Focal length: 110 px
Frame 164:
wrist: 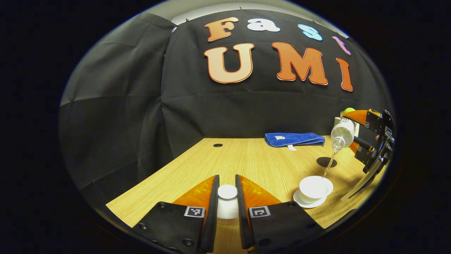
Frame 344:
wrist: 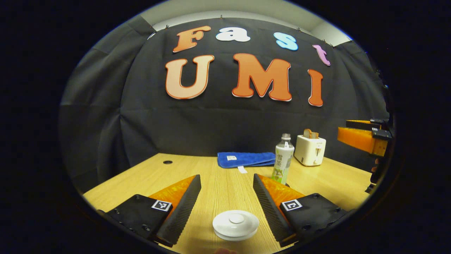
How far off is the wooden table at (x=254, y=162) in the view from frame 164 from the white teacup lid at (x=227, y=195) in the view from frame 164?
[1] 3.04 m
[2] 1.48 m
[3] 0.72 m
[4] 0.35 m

[4]

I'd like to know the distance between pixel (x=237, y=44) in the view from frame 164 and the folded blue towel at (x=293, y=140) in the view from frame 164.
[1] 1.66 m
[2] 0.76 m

[2]

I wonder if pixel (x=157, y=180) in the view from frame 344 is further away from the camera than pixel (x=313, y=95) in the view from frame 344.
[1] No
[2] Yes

[1]

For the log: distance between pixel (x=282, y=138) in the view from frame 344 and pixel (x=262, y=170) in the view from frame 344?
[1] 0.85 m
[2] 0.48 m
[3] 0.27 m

[3]

